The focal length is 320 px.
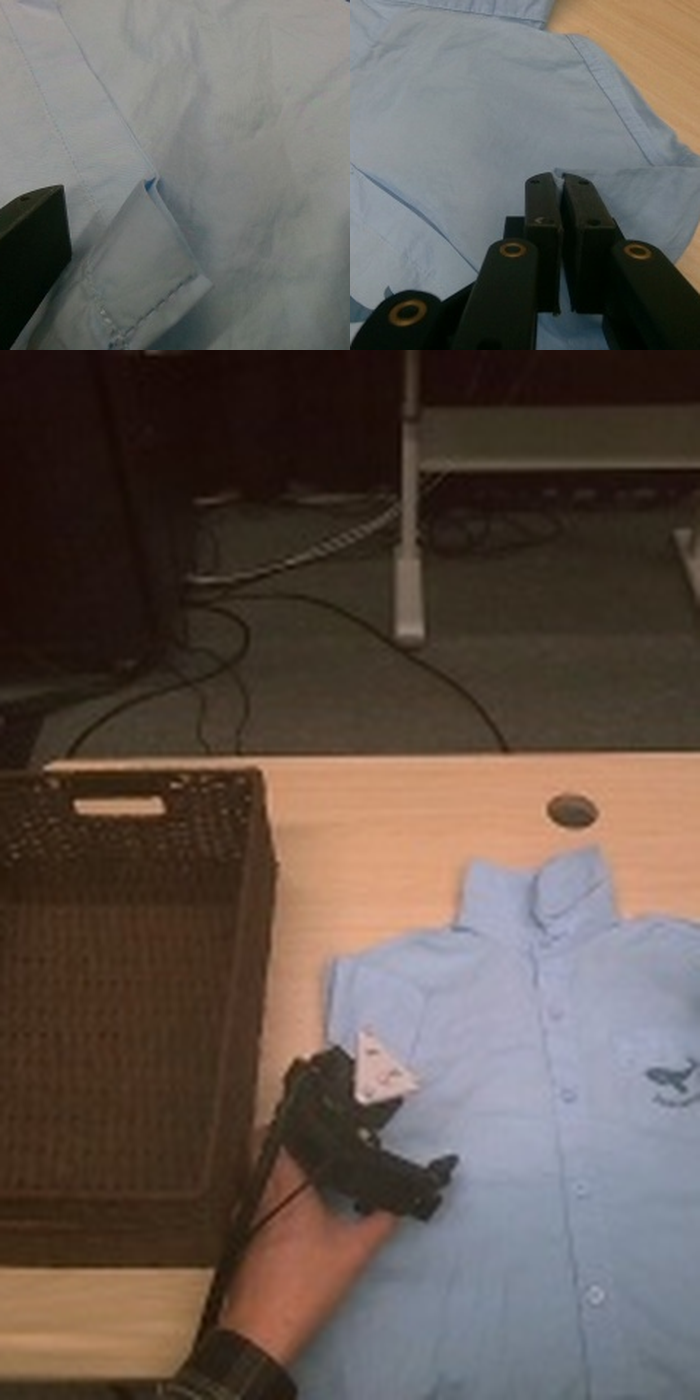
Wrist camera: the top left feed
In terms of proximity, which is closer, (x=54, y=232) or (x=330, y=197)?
(x=54, y=232)

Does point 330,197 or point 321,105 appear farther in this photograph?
point 321,105

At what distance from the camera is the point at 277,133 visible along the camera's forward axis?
0.521ft

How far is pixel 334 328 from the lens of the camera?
0.298 feet

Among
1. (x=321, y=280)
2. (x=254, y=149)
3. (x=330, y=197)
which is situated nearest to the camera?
(x=321, y=280)

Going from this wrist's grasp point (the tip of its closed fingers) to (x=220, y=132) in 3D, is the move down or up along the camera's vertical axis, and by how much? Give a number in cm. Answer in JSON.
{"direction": "up", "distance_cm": 2.9}

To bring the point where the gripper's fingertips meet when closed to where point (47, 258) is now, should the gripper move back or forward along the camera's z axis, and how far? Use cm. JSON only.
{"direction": "back", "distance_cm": 2.7}

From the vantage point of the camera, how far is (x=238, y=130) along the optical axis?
0.159 meters

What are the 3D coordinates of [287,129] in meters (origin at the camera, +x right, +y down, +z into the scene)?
(0.059, -0.024, 0.160)

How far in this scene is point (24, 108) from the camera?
0.176 metres

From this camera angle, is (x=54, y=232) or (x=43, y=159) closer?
(x=54, y=232)

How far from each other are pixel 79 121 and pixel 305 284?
13.2 centimetres

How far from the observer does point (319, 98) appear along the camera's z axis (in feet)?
0.550

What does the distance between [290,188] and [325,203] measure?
1.5cm

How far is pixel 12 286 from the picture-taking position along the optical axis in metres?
0.071

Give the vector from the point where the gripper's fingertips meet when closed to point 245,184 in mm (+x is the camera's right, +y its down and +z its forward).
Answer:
(15, -3, 25)

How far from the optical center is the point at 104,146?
0.521ft

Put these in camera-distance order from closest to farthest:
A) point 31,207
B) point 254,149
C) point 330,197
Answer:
point 31,207
point 330,197
point 254,149

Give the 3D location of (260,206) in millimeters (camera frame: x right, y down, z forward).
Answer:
(35, 13, 129)

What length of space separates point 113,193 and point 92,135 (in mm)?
42

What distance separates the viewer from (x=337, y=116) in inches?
6.40

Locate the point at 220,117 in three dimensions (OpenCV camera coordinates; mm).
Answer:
(24, -30, 161)

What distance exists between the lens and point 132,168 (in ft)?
0.483

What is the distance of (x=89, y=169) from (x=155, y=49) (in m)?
0.087

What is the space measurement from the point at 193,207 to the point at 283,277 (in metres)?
0.044

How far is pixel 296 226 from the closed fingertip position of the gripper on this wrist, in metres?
0.036

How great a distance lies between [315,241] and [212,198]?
43mm
